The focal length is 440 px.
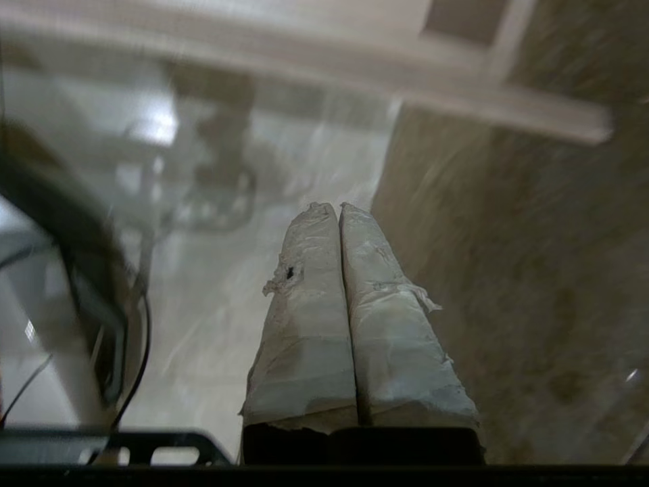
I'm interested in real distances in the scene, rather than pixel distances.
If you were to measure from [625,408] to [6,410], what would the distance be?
632mm

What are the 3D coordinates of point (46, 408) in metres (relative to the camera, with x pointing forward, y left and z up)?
(0.503, 0.336, -0.199)

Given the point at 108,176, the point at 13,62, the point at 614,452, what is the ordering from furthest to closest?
1. the point at 108,176
2. the point at 13,62
3. the point at 614,452

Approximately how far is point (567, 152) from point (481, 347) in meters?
0.217

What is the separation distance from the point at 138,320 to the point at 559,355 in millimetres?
655

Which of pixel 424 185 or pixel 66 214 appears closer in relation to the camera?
pixel 66 214

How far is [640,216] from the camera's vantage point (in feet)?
1.098

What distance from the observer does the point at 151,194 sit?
66.6 centimetres

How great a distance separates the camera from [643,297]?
32.7 centimetres

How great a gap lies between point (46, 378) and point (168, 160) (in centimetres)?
33.8

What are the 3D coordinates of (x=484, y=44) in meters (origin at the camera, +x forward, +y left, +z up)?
(0.322, -0.116, 0.144)

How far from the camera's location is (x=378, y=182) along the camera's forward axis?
0.749m

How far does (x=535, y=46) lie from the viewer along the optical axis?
0.448 metres

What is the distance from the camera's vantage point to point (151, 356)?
0.816m

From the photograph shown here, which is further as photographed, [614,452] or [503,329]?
[503,329]

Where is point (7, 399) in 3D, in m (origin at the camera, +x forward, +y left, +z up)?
(0.491, 0.376, -0.185)

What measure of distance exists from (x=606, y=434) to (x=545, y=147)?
253 mm

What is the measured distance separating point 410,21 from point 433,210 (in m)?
0.261

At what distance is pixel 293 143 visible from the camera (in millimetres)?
684

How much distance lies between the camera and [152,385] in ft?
2.757

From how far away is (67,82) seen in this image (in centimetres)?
56.9

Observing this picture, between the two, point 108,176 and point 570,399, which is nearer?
point 570,399

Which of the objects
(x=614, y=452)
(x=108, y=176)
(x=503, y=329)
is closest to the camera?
(x=614, y=452)
